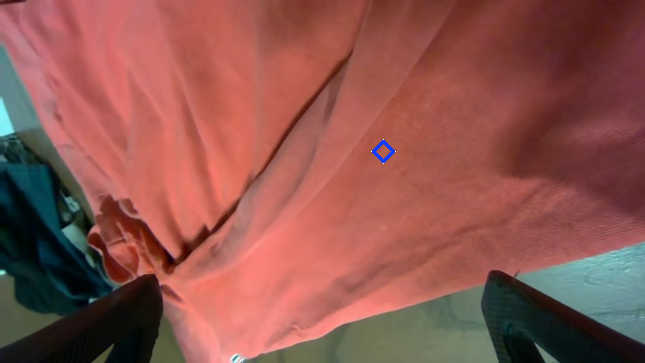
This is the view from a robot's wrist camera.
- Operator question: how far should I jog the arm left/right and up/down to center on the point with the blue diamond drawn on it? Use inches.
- Right by 1.1 inches and up by 0.9 inches.
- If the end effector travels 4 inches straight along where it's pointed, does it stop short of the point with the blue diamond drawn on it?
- Nope.
